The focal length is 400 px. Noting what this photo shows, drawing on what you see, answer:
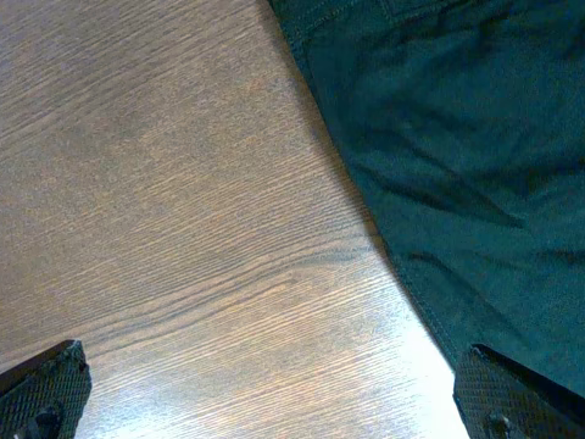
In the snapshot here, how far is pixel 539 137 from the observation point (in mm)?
254

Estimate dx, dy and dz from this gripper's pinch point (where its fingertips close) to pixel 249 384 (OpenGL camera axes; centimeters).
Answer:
(-2.8, -9.2, -20.8)

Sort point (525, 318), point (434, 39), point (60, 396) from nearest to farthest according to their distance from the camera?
point (60, 396)
point (434, 39)
point (525, 318)

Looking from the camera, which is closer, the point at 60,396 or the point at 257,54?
the point at 60,396

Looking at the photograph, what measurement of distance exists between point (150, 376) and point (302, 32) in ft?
0.900

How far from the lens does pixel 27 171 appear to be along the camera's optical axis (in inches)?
11.10

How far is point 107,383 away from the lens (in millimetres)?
307

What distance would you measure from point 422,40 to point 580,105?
0.341 feet

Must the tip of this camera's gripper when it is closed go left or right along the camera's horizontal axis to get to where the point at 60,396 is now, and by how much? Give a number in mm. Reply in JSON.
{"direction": "left", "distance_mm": 44}

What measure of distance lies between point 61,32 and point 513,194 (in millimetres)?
324

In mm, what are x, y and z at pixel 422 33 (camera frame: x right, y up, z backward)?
(81, 116, -250)

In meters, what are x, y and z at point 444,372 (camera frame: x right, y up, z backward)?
(0.111, -0.112, -0.295)

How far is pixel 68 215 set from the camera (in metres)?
0.286

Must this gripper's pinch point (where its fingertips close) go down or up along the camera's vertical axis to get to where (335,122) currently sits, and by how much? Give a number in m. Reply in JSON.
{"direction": "up", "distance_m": 0.097}

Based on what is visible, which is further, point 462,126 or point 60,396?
point 462,126

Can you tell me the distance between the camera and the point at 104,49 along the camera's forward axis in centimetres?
26.6

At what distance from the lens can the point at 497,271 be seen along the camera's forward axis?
27.1 centimetres

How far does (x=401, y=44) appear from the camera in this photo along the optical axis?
0.251 meters

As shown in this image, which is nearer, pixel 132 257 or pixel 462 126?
pixel 462 126

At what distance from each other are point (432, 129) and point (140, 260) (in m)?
0.223

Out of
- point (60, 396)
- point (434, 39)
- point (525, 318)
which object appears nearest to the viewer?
point (60, 396)

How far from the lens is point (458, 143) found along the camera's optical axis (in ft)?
0.846

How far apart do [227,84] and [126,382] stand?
241 mm

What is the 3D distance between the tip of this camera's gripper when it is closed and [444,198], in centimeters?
20.3

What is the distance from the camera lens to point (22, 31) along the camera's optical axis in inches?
10.48

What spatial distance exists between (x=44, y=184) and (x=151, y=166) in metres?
0.085

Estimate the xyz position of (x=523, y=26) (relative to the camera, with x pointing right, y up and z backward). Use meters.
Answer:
(0.140, 0.118, -0.245)
